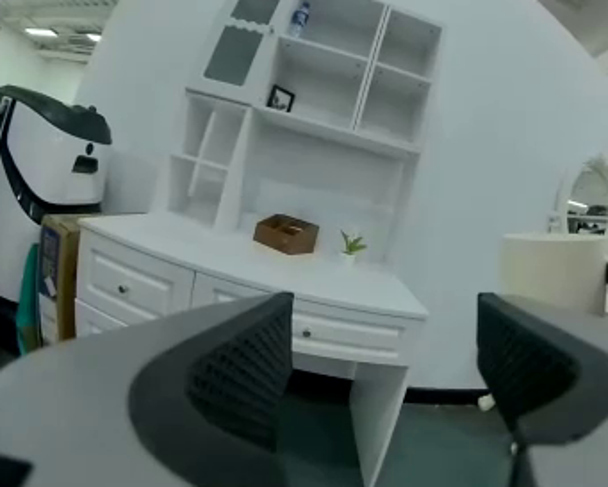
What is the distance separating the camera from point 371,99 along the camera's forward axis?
3.732 ft

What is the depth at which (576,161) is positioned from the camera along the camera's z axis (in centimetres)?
103.1

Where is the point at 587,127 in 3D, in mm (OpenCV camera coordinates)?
(1775, -638, 985)

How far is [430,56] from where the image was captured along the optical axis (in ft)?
3.10

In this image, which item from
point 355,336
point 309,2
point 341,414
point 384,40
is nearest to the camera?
point 355,336

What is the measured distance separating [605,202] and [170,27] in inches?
117.85

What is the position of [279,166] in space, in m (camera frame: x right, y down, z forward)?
(-0.128, -0.356, 1.272)

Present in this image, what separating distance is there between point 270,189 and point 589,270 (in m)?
1.26

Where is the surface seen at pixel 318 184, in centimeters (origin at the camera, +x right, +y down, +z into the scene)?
(6.1, -27.4, 126.7)

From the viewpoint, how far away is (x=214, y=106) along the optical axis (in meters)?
1.04

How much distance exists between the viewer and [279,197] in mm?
1299

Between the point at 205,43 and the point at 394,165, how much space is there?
1.01 meters

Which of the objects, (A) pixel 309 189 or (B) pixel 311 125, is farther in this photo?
(A) pixel 309 189

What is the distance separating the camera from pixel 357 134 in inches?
37.71

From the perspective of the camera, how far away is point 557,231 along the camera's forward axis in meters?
1.11

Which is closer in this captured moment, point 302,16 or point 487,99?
point 302,16

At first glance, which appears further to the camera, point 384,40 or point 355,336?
point 384,40

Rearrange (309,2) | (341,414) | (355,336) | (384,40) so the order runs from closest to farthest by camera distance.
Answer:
(355,336) → (309,2) → (384,40) → (341,414)

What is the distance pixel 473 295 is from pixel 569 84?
4.936ft

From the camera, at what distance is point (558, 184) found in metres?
1.09

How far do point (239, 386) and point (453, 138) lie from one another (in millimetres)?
1402

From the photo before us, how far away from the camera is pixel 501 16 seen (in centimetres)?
93.5

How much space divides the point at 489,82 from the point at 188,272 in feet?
5.24
